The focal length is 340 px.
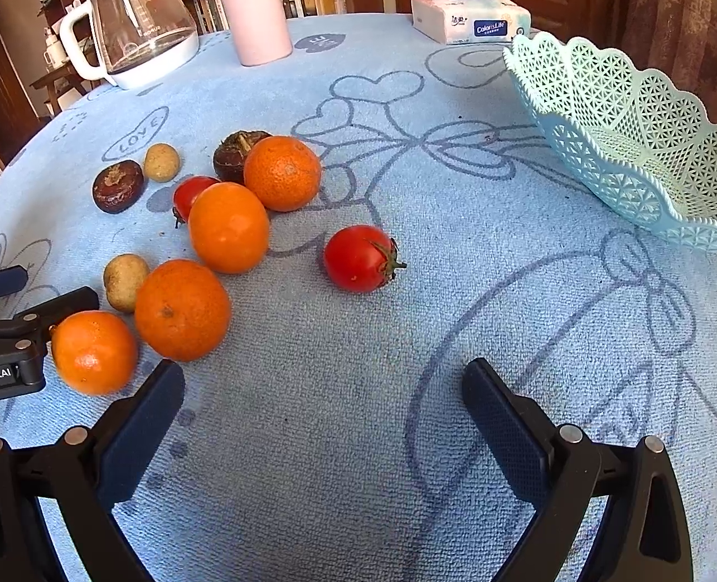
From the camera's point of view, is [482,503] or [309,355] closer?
[482,503]

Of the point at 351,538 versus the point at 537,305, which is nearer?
the point at 351,538

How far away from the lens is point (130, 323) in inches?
5.43

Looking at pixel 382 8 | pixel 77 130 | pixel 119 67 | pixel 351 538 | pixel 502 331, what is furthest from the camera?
pixel 382 8

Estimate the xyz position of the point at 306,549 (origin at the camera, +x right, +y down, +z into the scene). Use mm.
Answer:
(-13, 83, 86)

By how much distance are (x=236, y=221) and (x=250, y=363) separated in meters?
0.058

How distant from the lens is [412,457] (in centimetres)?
10.3

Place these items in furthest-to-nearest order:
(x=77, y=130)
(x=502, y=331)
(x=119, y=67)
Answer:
1. (x=119, y=67)
2. (x=77, y=130)
3. (x=502, y=331)

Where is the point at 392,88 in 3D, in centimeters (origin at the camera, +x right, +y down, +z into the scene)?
(3.0, -15.7, 23.5)

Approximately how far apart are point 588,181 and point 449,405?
126mm

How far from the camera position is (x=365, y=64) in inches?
10.55

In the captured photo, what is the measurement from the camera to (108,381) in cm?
10.7

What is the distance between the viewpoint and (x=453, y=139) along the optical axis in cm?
19.5

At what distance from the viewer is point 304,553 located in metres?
0.085

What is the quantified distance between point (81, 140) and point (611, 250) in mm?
481

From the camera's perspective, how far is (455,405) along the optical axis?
113 mm

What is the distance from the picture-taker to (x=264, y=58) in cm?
30.1

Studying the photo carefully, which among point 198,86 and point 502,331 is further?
point 198,86

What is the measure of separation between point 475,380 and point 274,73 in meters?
0.321

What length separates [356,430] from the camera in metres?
0.110

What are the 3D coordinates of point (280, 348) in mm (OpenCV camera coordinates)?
(-30, 23, 130)

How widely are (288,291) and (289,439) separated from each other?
0.204 ft
